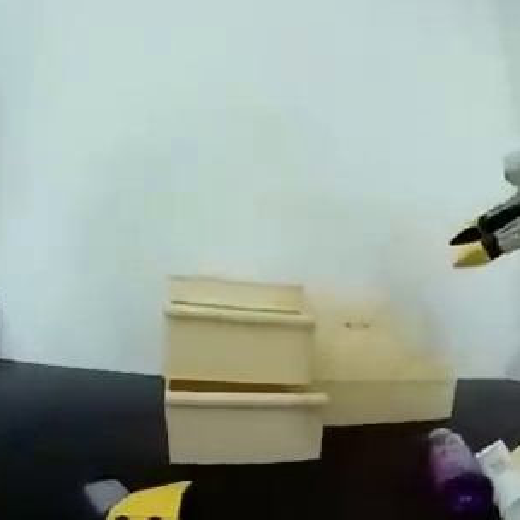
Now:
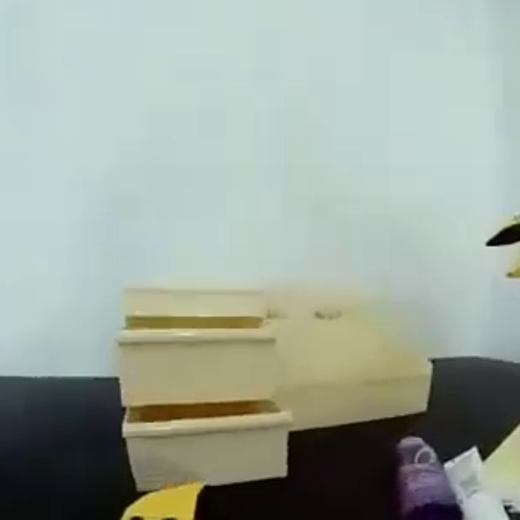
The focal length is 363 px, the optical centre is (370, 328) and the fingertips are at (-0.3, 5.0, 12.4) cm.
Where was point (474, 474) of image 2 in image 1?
[502, 458]
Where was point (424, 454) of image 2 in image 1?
[453, 439]
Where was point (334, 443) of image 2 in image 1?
[365, 434]
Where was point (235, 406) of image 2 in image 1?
[273, 387]
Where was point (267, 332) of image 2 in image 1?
[307, 318]
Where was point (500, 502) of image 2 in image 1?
out of view
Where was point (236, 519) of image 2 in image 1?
[271, 493]
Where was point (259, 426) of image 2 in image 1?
[298, 405]
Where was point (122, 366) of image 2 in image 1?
[168, 338]
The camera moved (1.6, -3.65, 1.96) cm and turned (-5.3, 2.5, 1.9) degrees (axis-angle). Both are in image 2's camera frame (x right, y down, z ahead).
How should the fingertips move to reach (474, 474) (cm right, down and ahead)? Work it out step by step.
Match in image 1: (502, 458)
Lens distortion: significant, but it mostly cancels in the depth
Without the rotation = (502, 458) rotated by (5.3, -2.5, -1.9) degrees = (485, 416)
Disparity in y = 416 - 474 = -58 px
Pixels from centre = 416 - 328 = 88 px
Depth = (focal length × move down - pixels from centre × move ahead) / disparity = (363 × (-3.65) - 88 × 1.96) / (-58) = (-1324.95 - 172.48) / (-58) = -1497.43 / (-58) = 25.8 cm
Right of the camera ≈ 8.1 cm
Down from the camera ≈ 11.3 cm
Offset = (right, down, depth) - fingertips = (8.1, 11.3, 25.8) - (-0.3, 5.0, 12.4) = (8.4, 6.3, 13.4) cm
Between the fingers? no
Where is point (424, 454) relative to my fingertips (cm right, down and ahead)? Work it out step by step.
Match in image 1: (453, 439)
Lens distortion: small
Without the rotation = (453, 439) rotated by (5.3, -2.5, -1.9) degrees = (438, 400)
Disparity in y = 400 - 454 = -54 px
Pixels from centre = 400 - 328 = 72 px
Depth = (focal length × move down - pixels from centre × move ahead) / disparity = (363 × (-3.65) - 72 × 1.96) / (-54) = (-1324.95 - 141.12) / (-54) = -1466.07 / (-54) = 27.1 cm
Right of the camera ≈ 4.3 cm
Down from the camera ≈ 9.8 cm
Offset = (right, down, depth) - fingertips = (4.3, 9.8, 27.1) - (-0.3, 5.0, 12.4) = (4.6, 4.8, 14.7) cm
Between the fingers? no
